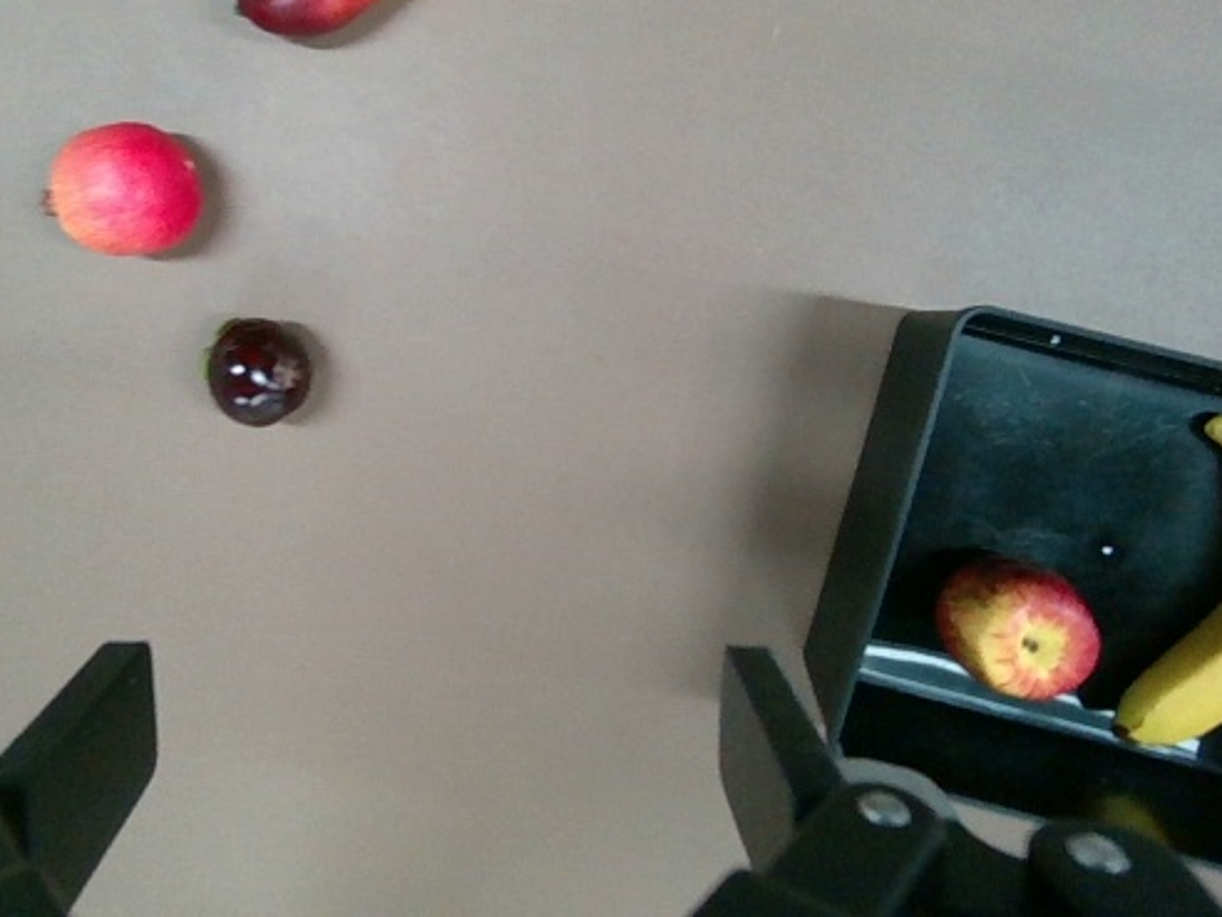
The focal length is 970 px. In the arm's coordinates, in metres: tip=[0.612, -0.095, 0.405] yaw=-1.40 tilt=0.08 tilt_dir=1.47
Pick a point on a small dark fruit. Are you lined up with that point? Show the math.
Small dark fruit: pixel (259, 369)
Spot straight below the gripper: (536, 390)
Gap right in the picture ~ -0.151 m
Gap up in the picture ~ 0.020 m
Picture right, in the arm's axes = (cos(yaw), sin(yaw)) = (cos(-1.40), sin(-1.40)) = (0.170, -0.985)
Picture up, in the arm's axes = (-sin(yaw), cos(yaw)) = (0.985, 0.170)
Move = gap right * picture right + gap up * picture up = -0.151 * (0.170, -0.985) + 0.020 * (0.985, 0.170) = (-0.006, 0.152) m
New position = tip + move = (0.612, -0.095) + (-0.006, 0.152) = (0.606, 0.057) m
Length of the move = sqrt((-0.006)**2 + 0.152**2) = 0.152 m
Lined up (within 0.02 m)? 0.152 >= 0.02, so no
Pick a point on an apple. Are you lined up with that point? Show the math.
Apple: pixel (1017, 625)
Spot straight below the gripper: (536, 390)
Gap right in the picture ~ 0.251 m
Gap up in the picture ~ -0.118 m
Picture right, in the arm's axes = (cos(yaw), sin(yaw)) = (cos(-1.40), sin(-1.40)) = (0.170, -0.985)
Picture up, in the arm's axes = (-sin(yaw), cos(yaw)) = (0.985, 0.170)
Move = gap right * picture right + gap up * picture up = 0.251 * (0.170, -0.985) + (-0.118) * (0.985, 0.170) = (-0.074, -0.267) m
New position = tip + move = (0.612, -0.095) + (-0.074, -0.267) = (0.538, -0.362) m
Length of the move = sqrt((-0.074)**2 + (-0.267)**2) = 0.277 m
Lined up (within 0.02 m)? 0.277 >= 0.02, so no
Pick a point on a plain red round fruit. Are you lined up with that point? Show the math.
Plain red round fruit: pixel (122, 195)
Spot straight below the gripper: (536, 390)
Gap right in the picture ~ -0.217 m
Gap up in the picture ~ 0.115 m
Picture right, in the arm's axes = (cos(yaw), sin(yaw)) = (cos(-1.40), sin(-1.40)) = (0.170, -0.985)
Picture up, in the arm's axes = (-sin(yaw), cos(yaw)) = (0.985, 0.170)
Move = gap right * picture right + gap up * picture up = -0.217 * (0.170, -0.985) + 0.115 * (0.985, 0.170) = (0.076, 0.233) m
New position = tip + move = (0.612, -0.095) + (0.076, 0.233) = (0.688, 0.138) m
Length of the move = sqrt(0.076**2 + 0.233**2) = 0.245 m
Lined up (within 0.02 m)? 0.245 >= 0.02, so no
